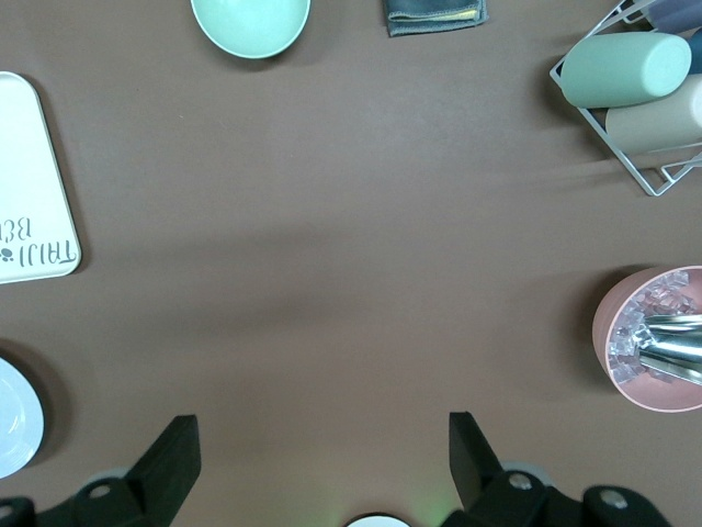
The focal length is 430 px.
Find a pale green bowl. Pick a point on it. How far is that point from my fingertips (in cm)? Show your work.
Where the fingertips would meet: pixel (325, 420), depth ≈ 16.4 cm
Pale green bowl: pixel (249, 27), depth ≈ 51.7 cm
Ahead = object depth − fingertip depth = 51.7 − 16.4 = 35.3 cm
Right of the fingertips ≈ -11.7 cm
Down from the fingertips ≈ -35.1 cm
Straight-line distance = √(ahead² + right² + down²) = √(35.3² + (-11.7)² + (-35.1)²) = 51.1 cm
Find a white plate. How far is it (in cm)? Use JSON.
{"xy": [20, 408], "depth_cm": 61.5}
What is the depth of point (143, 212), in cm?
57.9
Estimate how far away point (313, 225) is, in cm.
58.4
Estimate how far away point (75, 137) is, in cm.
55.6
